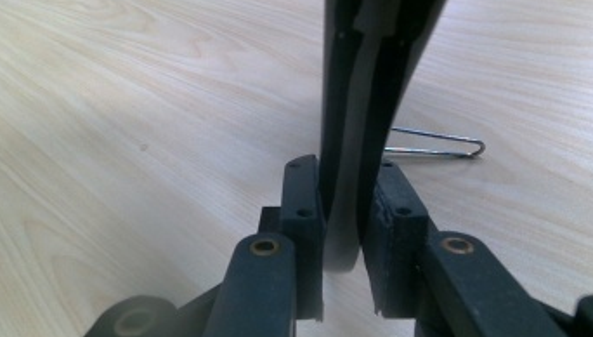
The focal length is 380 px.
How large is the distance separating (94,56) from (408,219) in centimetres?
34.5

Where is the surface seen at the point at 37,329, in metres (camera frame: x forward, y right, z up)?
(0.190, -0.129, -0.080)

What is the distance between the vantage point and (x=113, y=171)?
0.244 meters

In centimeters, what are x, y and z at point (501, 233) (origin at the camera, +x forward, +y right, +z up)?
(17.1, 9.5, -3.0)

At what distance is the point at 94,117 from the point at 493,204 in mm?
271

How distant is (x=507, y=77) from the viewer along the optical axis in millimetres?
226

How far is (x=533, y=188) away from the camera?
181 mm

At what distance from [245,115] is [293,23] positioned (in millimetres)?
101

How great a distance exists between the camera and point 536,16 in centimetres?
25.2

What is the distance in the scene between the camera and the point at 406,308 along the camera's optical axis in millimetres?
79

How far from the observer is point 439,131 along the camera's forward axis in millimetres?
213

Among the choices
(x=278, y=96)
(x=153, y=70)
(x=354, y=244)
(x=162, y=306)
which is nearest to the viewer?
(x=162, y=306)

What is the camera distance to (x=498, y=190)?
18.4 centimetres

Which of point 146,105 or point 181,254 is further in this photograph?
point 146,105

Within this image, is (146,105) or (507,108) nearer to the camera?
(507,108)

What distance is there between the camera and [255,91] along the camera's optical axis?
0.263 metres

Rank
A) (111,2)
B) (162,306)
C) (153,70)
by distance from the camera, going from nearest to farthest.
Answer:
(162,306) < (153,70) < (111,2)

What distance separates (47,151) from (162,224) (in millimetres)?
124

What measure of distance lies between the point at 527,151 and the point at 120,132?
25.5 centimetres

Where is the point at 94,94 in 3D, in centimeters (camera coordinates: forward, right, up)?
(29.9, -15.9, 5.8)

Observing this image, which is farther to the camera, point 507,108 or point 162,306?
point 507,108

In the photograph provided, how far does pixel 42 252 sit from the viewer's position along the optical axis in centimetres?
21.8

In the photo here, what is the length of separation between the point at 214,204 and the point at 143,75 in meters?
0.149
